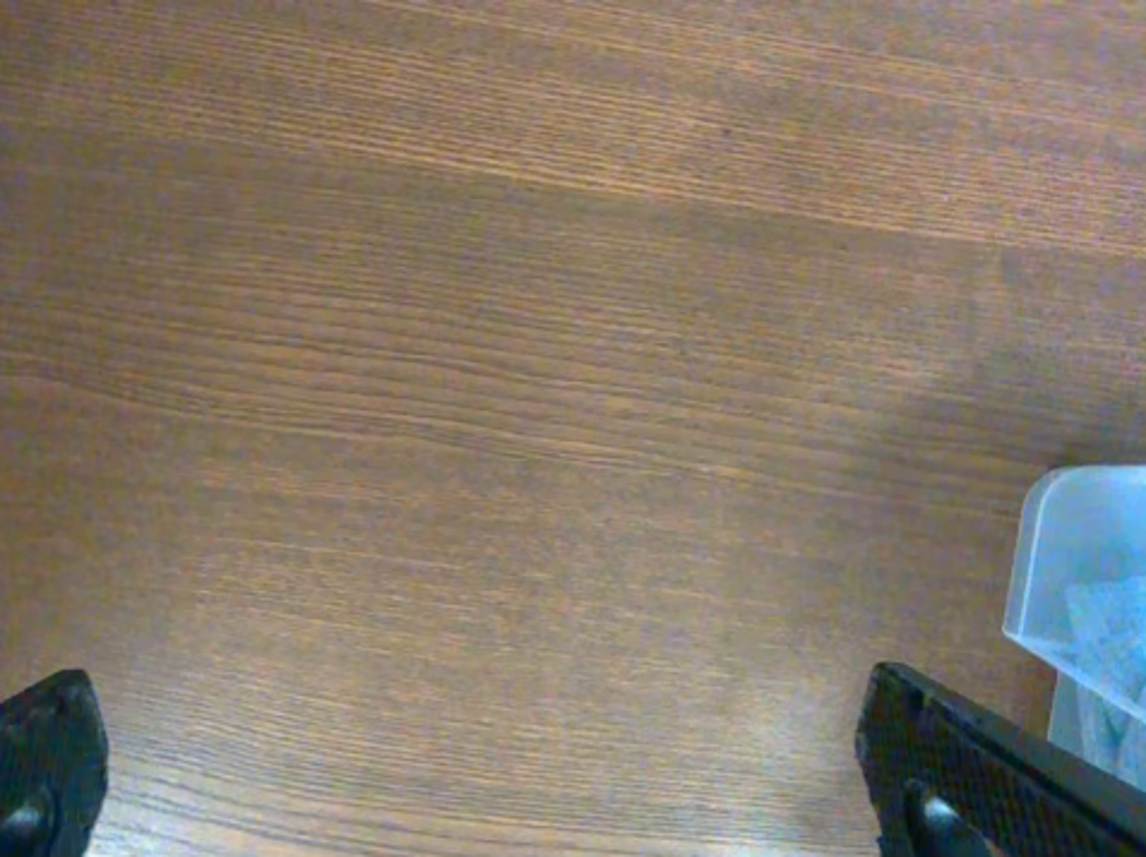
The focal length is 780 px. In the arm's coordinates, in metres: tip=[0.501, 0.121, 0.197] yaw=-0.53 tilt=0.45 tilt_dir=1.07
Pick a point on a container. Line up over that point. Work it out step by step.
Container: pixel (1127, 610)
Going straight down, the gripper lands at: (491, 520)
Error right in the image: about 0.242 m
Error up in the image: about -0.032 m
Image right, in the arm's axes = (cos(yaw), sin(yaw)) = (cos(-0.53), sin(-0.53)) = (0.863, -0.506)
Image up, in the arm's axes = (-sin(yaw), cos(yaw)) = (0.506, 0.863)
Move = error right * image right + error up * image up = 0.242 * (0.863, -0.506) + (-0.032) * (0.506, 0.863) = (0.193, -0.150) m
Goal = tip + move = (0.501, 0.121) + (0.193, -0.150) = (0.694, -0.029) m
Length of the move = sqrt(0.193^2 + (-0.150)^2) = 0.244 m
Lined up to begin with (within 0.02 m)? 0.244 >= 0.02, so no
